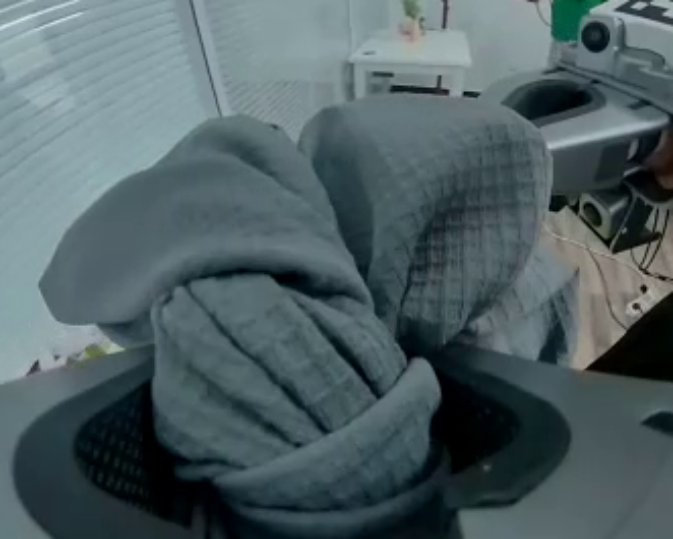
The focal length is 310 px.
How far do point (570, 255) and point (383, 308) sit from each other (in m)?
1.850

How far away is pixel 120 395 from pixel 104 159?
527mm

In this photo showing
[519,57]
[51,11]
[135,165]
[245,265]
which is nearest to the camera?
[245,265]

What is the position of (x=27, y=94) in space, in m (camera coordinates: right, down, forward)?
(-0.421, -0.214, 0.247)

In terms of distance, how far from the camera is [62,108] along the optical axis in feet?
1.002

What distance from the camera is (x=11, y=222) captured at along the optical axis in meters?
0.293

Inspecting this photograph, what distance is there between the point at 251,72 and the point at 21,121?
0.599 metres

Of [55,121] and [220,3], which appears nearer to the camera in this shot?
[55,121]

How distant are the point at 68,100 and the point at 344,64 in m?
1.375

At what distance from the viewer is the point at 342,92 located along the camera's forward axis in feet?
4.633

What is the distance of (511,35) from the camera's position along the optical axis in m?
1.912

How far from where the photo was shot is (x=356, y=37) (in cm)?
138.9

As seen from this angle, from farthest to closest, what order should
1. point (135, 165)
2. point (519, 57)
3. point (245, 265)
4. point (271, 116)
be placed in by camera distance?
point (519, 57)
point (271, 116)
point (135, 165)
point (245, 265)

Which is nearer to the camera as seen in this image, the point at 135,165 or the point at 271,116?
the point at 135,165

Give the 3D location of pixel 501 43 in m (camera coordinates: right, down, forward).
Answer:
(1.455, -1.780, 1.988)

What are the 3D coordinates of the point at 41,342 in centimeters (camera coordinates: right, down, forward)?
(-48.0, 15.4, 38.9)

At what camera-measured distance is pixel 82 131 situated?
1.158ft

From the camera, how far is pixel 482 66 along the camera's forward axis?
7.194 ft

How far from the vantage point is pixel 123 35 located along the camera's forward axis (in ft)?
1.121

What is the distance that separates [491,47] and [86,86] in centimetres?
288.4

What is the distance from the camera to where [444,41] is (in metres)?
1.437

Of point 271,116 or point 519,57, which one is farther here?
point 519,57

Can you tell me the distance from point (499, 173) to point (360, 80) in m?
1.623
